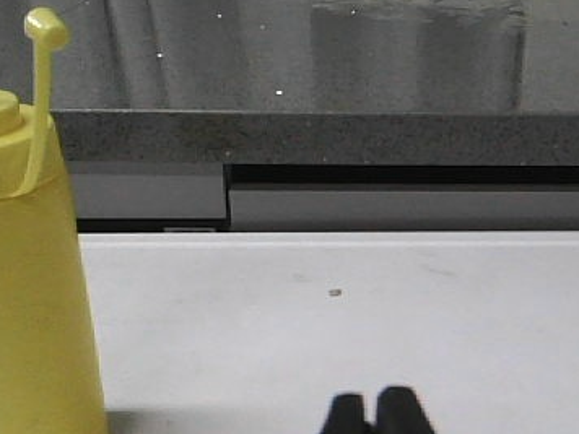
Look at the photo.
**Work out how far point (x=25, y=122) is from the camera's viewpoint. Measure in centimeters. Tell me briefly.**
Measured from the camera, point (x=25, y=122) is 32.4 centimeters away.

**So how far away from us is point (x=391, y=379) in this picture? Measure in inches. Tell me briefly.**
Along the camera's viewing axis, point (x=391, y=379) is 17.2 inches out.

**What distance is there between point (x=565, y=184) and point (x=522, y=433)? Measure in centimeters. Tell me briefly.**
The vector from point (x=565, y=184) to point (x=522, y=433) has a length of 27.2 centimeters.

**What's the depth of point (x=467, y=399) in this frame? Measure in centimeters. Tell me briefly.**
The z-distance from the camera to point (x=467, y=399) is 41.6 centimeters.

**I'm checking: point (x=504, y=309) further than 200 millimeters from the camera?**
Yes.

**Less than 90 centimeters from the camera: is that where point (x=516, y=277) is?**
Yes.

